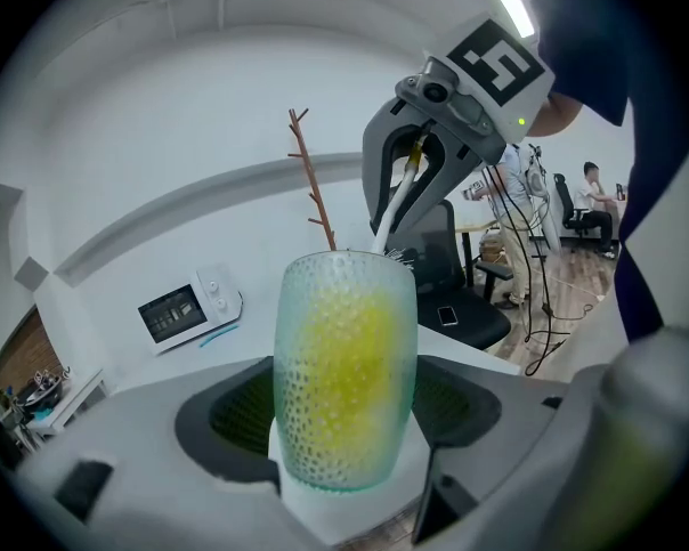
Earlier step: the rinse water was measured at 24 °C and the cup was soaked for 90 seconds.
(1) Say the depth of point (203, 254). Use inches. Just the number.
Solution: 33.5
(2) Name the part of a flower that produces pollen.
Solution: The anther
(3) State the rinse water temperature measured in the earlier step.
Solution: 24 °C
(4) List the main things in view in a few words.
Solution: Cup, grippers, white-handled tool, toy-like oven, brown branched stand, office chair, phone, people
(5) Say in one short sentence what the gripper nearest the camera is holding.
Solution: It is holding a pale green, translucent cup with a dimpled surface.
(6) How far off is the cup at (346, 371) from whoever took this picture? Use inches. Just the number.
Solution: 2.4
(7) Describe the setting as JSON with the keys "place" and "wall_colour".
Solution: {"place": "indoor office or workshop", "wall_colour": "white"}
